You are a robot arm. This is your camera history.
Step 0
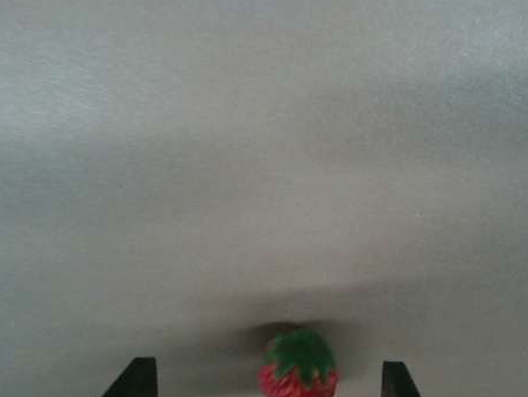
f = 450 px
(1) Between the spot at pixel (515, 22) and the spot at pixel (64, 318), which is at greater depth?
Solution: the spot at pixel (64, 318)
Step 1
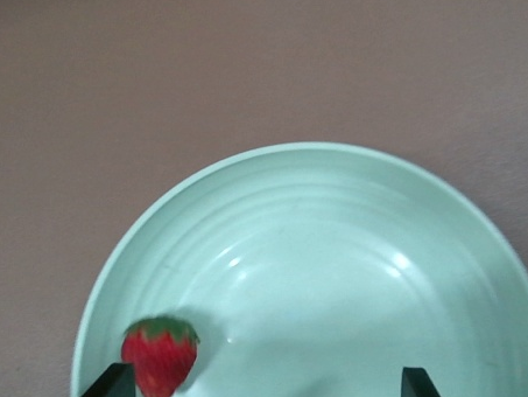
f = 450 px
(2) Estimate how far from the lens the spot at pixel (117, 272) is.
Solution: 19.9 cm
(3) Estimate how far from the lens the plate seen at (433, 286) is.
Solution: 20.2 cm
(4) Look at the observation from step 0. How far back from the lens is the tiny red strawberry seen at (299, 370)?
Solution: 16.9 cm
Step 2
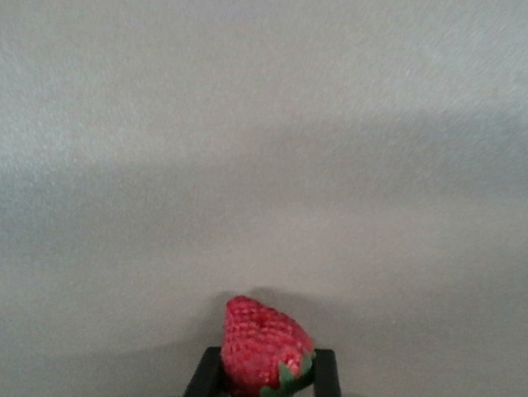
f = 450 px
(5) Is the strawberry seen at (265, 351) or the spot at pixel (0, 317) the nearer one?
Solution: the strawberry seen at (265, 351)
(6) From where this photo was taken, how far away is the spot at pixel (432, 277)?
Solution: 16.1 cm
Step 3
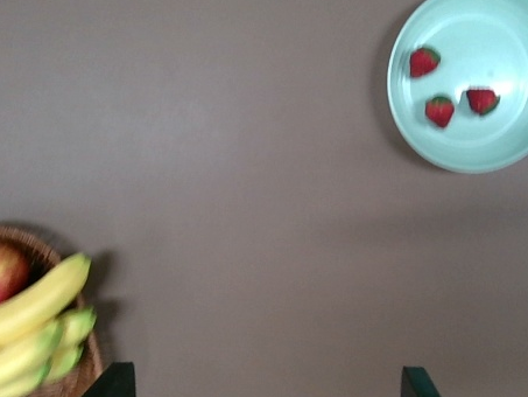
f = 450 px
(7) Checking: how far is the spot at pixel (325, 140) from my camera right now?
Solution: 52.1 cm
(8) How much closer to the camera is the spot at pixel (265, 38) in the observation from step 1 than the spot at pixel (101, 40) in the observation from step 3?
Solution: 28.0 cm
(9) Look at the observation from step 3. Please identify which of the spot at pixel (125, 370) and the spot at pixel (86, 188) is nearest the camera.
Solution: the spot at pixel (125, 370)
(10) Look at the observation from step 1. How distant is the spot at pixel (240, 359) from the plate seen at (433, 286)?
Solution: 9.6 cm
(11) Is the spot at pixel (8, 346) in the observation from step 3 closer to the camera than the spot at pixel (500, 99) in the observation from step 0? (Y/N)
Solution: N
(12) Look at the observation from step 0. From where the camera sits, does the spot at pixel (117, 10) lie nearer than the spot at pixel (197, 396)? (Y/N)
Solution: Y
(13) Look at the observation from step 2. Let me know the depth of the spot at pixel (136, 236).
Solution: 16.0 cm
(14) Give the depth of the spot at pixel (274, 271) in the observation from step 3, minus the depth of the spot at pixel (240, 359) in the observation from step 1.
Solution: 34.0 cm
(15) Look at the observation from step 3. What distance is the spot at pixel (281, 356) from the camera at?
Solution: 55.9 cm
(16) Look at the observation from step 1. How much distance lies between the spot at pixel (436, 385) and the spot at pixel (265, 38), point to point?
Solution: 19.1 cm
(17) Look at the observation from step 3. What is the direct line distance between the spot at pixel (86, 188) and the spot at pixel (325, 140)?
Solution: 28.5 cm
